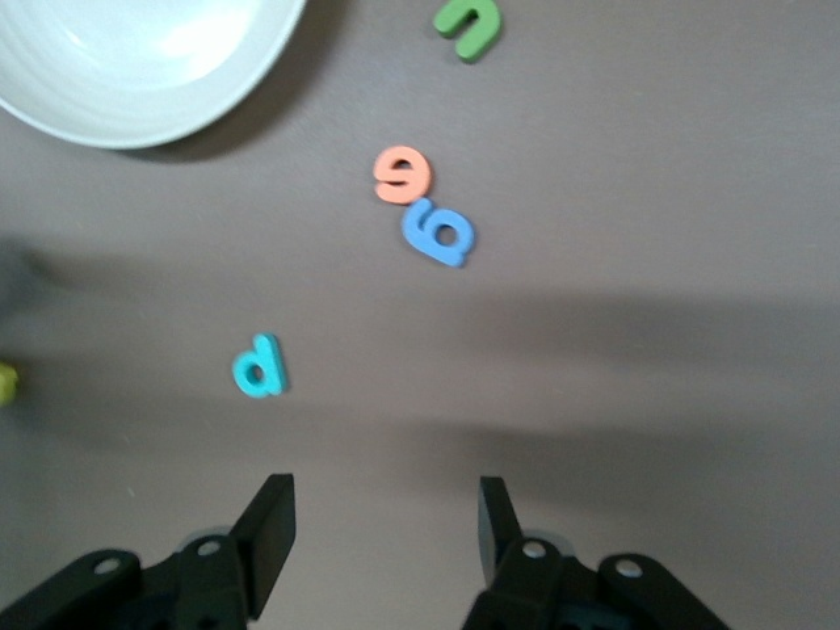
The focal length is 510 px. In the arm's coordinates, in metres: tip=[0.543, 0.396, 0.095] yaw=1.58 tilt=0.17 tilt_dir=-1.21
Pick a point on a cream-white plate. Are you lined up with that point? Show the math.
Cream-white plate: at (100, 72)
Where the gripper would land: (430, 399)
Error right in the image ≈ -0.162 m
Error up in the image ≈ 0.163 m
Image right, in the arm's axes = (cos(yaw), sin(yaw)) = (cos(1.58), sin(1.58)) = (-0.009, 1.000)
Image up, in the arm's axes = (-sin(yaw), cos(yaw)) = (-1.000, -0.009)
Move = error right × image right + error up × image up = -0.162 × (-0.009, 1.000) + 0.163 × (-1.000, -0.009) = (-0.162, -0.163) m
New position = tip + move = (0.543, 0.396) + (-0.162, -0.163) = (0.381, 0.233) m
Length of the move = √((-0.162)² + (-0.163)²) = 0.230 m
Lined up (within 0.02 m)? 0.230 ≥ 0.02, so no
